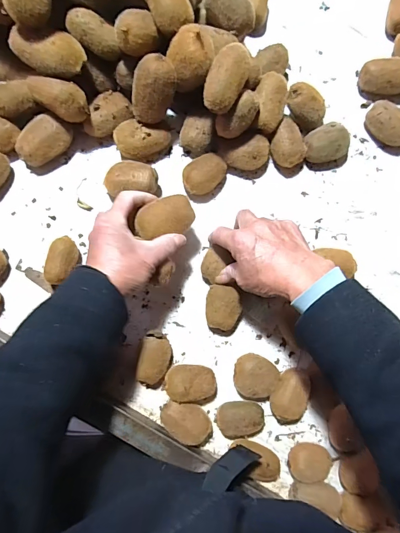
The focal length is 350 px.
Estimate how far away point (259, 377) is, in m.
0.46
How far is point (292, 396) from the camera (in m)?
0.45
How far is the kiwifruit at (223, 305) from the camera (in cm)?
47.2
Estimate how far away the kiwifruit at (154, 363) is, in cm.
45.7
